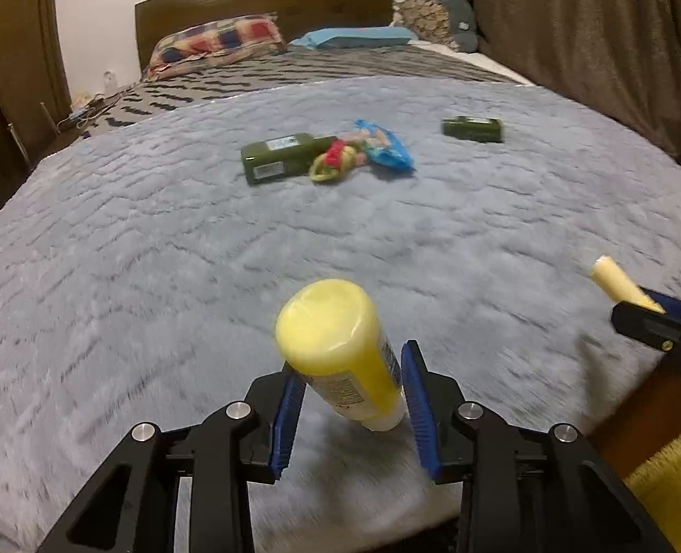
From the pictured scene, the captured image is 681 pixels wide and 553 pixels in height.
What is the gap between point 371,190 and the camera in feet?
0.95

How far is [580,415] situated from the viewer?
14.2 cm

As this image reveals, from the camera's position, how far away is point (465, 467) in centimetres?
6.3

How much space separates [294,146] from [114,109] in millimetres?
1033

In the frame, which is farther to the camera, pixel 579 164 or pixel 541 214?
pixel 579 164

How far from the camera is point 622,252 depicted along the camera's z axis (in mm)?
212

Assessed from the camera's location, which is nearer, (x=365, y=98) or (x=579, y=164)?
(x=579, y=164)

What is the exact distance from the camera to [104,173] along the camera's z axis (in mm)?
376

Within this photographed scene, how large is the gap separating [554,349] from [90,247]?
39.6 cm

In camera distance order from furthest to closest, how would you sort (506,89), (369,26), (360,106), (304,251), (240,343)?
(369,26)
(506,89)
(360,106)
(304,251)
(240,343)

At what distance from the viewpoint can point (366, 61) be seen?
3.054 feet

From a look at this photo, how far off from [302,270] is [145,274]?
0.13m

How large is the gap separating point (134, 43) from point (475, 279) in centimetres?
202.2

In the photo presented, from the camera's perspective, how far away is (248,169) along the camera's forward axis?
0.985 feet

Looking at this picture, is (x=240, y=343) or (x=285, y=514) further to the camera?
(x=240, y=343)

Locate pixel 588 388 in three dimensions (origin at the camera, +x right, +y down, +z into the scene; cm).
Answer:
(15.5, 7.3, 15.1)

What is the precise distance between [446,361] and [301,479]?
99 millimetres

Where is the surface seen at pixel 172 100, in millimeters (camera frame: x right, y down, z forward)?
(-526, -535, 792)

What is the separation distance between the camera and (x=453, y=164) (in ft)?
1.05

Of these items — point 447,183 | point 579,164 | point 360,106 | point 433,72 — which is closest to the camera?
point 447,183

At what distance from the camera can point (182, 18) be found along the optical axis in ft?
3.79

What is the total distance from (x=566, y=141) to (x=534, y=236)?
1.118 feet

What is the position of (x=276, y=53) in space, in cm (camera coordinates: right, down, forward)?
(-29.6, -97.5, 116.4)
